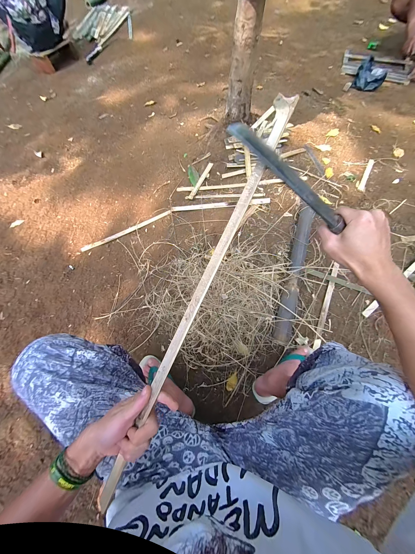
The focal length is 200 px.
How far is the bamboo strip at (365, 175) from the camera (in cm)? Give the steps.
Opposite edges: (371, 159), (359, 191)
Physical span: about 18.9 cm
Apparent span = sqrt((371 - 359)^2 + (191 - 159)^2) = 34 px
Distance from the camera = focal length * physical span / apparent span = 200 * 18.9 / 34 = 111.2 cm
